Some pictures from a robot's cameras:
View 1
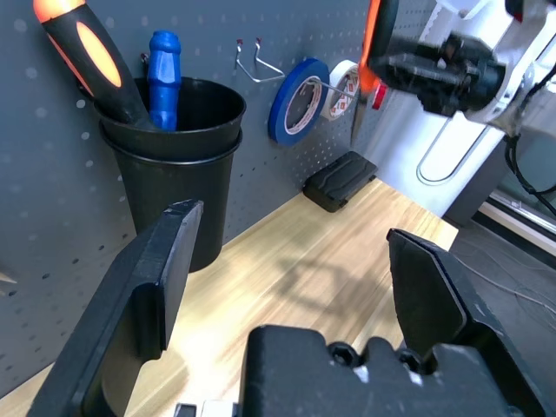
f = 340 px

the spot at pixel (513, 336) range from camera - 132 centimeters
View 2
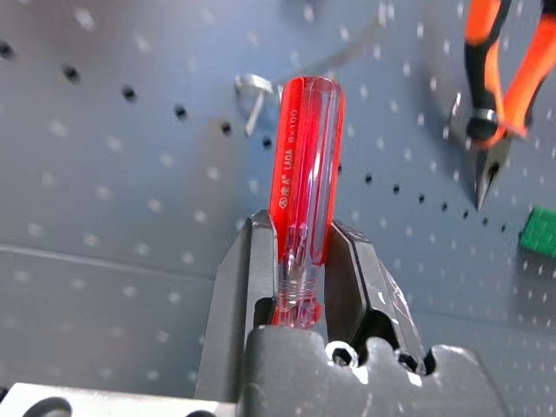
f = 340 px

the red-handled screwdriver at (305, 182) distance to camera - 17 centimeters
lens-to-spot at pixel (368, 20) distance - 20 centimeters
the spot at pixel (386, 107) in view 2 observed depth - 21 centimeters
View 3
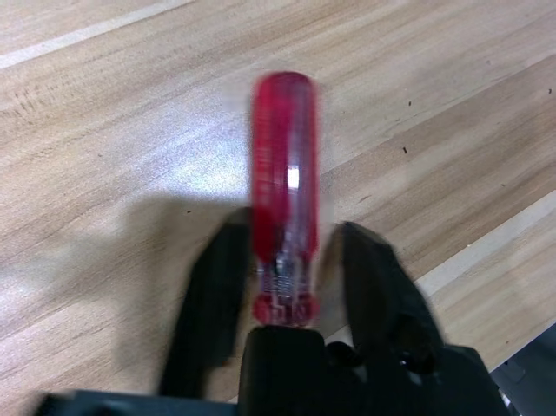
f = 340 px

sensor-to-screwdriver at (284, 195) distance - 11 centimeters
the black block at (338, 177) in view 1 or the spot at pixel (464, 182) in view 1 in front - The black block at (338, 177) in view 1
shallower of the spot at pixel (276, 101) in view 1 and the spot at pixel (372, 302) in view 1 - The spot at pixel (276, 101) in view 1
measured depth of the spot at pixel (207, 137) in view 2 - 18 centimeters
